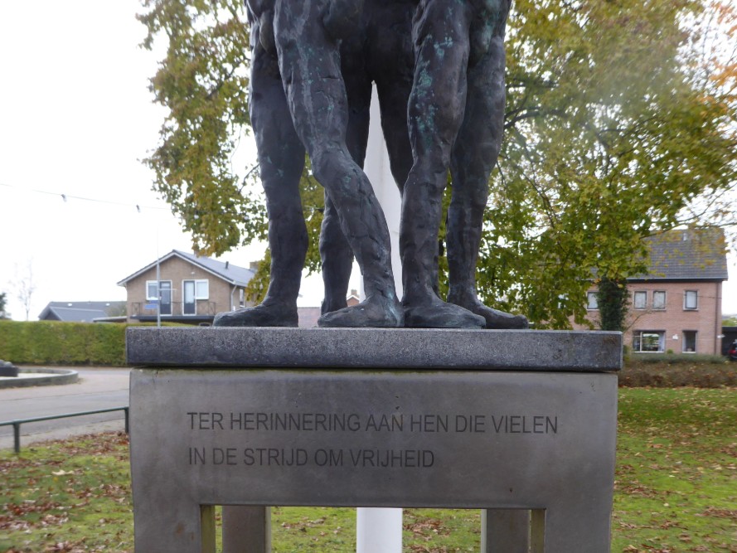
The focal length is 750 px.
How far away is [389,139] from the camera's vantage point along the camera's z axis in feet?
12.8

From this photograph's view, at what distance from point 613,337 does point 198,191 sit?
1219cm

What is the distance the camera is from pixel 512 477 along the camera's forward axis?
2.68 meters

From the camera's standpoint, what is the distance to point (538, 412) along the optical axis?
267 centimetres

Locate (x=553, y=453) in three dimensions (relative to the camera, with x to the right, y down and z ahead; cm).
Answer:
(66, 63, 268)

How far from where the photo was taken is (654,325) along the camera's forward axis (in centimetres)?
4994

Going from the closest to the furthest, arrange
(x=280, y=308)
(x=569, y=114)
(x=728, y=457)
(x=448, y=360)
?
(x=448, y=360)
(x=280, y=308)
(x=728, y=457)
(x=569, y=114)

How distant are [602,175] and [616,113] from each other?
119 centimetres

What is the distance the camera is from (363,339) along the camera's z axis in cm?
267

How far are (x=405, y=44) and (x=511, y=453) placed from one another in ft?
6.18

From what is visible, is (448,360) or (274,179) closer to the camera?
(448,360)

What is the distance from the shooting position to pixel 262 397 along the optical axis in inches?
106

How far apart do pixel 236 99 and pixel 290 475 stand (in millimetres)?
12072

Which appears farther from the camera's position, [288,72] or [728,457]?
[728,457]

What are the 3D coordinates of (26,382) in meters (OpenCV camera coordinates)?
(-10.87, 3.37, 23.73)

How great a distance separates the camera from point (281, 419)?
106 inches

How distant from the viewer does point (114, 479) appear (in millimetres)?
9471

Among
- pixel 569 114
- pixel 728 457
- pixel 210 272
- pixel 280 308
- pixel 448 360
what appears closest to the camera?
pixel 448 360

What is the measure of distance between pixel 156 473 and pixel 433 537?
5067 mm

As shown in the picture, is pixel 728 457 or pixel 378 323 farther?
pixel 728 457

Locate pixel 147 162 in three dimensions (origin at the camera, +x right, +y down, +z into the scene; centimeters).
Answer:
(-476, -245, 1612)

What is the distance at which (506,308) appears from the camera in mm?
13027

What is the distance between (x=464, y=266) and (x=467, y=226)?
0.61ft
